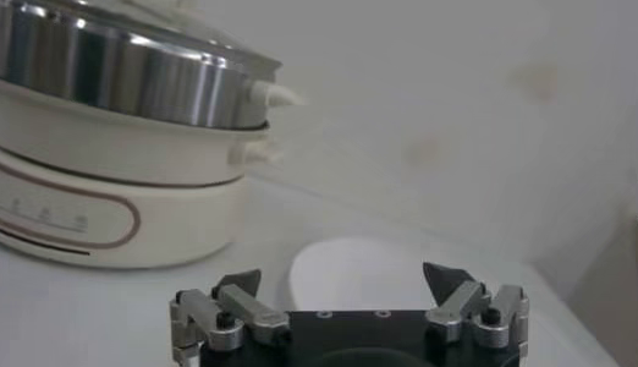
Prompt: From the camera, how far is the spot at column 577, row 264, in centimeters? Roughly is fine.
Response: About 74 cm

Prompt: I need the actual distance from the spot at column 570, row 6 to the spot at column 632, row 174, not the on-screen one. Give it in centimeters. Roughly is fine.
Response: About 31 cm

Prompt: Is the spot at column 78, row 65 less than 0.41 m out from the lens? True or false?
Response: True

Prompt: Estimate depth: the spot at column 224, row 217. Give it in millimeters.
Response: About 432 mm

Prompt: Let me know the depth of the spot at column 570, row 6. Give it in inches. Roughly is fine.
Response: About 26 in

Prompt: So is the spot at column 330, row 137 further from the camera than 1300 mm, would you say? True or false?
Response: False

